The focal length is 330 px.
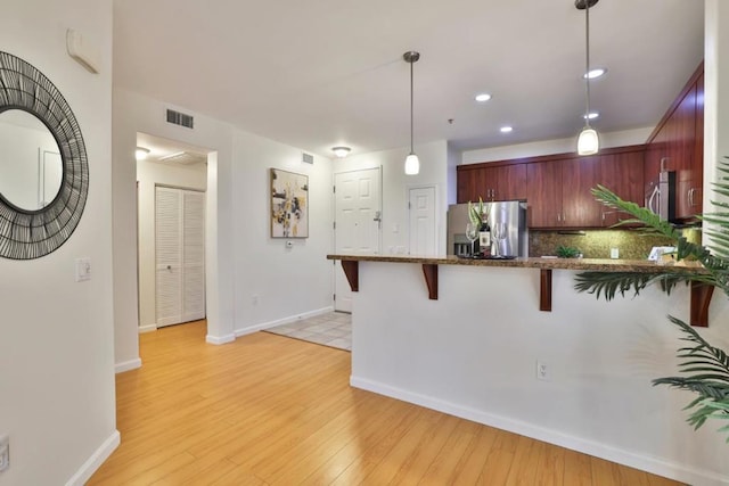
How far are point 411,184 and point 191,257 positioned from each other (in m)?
3.51

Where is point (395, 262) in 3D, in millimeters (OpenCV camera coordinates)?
(232, 144, 2475)

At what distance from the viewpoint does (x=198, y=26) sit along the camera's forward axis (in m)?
2.17

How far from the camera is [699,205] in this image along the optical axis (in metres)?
2.27

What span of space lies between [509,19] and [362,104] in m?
1.60

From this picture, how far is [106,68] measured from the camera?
193 cm

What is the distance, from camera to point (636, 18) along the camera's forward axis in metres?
2.08

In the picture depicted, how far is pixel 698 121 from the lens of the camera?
228 centimetres

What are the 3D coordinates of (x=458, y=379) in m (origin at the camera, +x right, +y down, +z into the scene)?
(0.67, 0.97, 2.36)

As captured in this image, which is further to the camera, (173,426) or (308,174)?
(308,174)

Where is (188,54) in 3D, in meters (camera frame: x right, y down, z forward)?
(-1.31, -1.40, 2.48)

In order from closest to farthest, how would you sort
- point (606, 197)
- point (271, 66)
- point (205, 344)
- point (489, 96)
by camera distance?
point (606, 197) < point (271, 66) < point (489, 96) < point (205, 344)

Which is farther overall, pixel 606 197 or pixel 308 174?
pixel 308 174

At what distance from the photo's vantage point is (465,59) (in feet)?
8.39

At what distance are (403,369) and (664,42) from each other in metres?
2.98

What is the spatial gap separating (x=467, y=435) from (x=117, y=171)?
359 centimetres

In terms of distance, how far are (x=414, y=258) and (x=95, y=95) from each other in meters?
2.11

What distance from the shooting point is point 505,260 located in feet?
6.86

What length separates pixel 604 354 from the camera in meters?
1.89

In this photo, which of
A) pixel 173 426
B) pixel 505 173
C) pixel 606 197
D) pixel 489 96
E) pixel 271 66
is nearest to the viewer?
pixel 606 197

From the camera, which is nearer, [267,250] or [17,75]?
[17,75]

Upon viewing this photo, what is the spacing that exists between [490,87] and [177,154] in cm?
374

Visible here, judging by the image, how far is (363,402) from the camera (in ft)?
8.40
